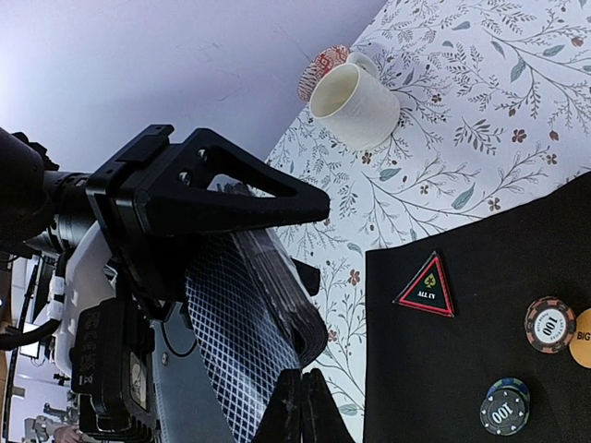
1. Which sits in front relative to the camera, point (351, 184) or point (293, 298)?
point (293, 298)
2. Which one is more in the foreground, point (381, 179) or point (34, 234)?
point (34, 234)
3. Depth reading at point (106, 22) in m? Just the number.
0.414
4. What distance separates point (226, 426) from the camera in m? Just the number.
0.457
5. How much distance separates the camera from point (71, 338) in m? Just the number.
0.092
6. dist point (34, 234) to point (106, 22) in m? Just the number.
0.500
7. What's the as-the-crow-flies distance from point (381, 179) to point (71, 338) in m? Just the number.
0.367
